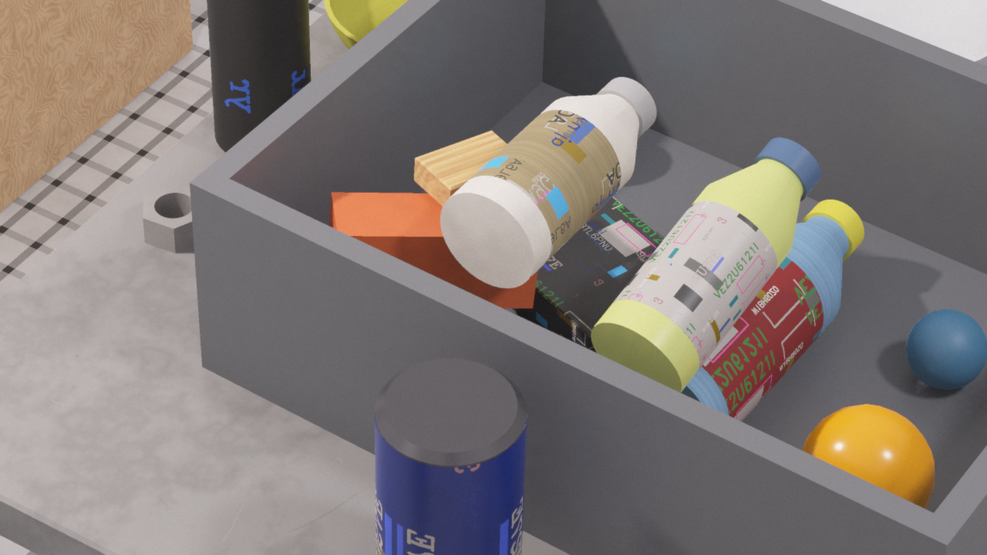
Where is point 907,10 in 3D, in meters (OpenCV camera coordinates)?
(0.239, -0.154, 1.655)

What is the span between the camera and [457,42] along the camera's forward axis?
1497 mm

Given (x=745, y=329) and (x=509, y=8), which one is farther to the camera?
(x=509, y=8)

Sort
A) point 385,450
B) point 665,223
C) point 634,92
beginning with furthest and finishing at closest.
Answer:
point 665,223
point 634,92
point 385,450

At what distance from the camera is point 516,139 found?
4.504ft

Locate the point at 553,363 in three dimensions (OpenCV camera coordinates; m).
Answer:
(0.026, 0.038, 1.271)

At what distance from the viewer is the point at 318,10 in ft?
10.559

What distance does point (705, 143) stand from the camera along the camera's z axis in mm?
1555

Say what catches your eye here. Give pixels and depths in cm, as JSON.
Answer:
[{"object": "nut", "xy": [163, 220], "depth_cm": 148.8}]

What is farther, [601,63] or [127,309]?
[601,63]

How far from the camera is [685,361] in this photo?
1297 millimetres

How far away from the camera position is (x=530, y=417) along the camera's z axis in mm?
1302

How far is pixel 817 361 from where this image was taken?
1.439m

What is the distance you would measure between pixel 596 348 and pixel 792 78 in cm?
24.1

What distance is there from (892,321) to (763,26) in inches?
6.53

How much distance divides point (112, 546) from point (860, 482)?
35.8cm

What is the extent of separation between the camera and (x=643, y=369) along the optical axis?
4.305 ft

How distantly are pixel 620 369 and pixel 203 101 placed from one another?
1.881 m
